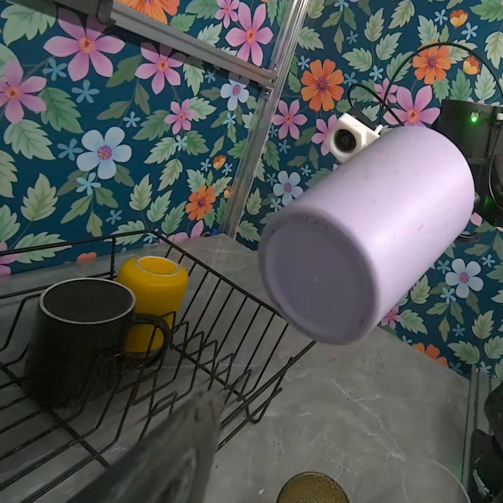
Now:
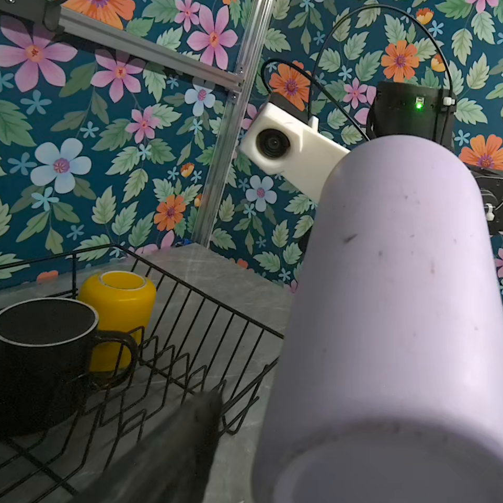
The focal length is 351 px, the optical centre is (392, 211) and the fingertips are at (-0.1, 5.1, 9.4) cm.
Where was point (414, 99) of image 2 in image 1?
[470, 113]
